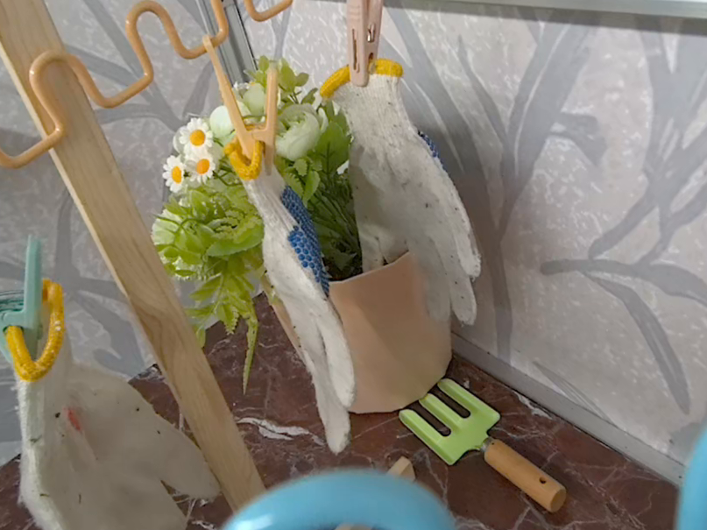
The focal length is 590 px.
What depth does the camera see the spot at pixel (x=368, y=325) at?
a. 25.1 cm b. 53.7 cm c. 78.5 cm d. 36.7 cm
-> b.
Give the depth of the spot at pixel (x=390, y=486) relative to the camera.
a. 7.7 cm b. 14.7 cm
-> a.
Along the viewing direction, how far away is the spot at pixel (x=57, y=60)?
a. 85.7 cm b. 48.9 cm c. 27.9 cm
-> c.
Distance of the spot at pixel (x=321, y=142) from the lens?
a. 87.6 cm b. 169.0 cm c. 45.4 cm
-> c.
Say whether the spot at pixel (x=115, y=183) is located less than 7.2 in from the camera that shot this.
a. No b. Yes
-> a.
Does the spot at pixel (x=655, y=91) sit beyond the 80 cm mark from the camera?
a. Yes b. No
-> b.
